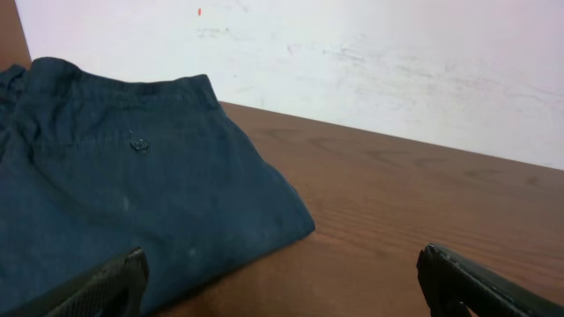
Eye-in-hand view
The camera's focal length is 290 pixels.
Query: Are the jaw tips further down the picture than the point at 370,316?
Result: no
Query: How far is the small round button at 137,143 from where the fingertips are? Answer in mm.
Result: 224 mm
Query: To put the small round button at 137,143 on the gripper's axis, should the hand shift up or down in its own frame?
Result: down
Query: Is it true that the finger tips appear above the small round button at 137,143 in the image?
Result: no
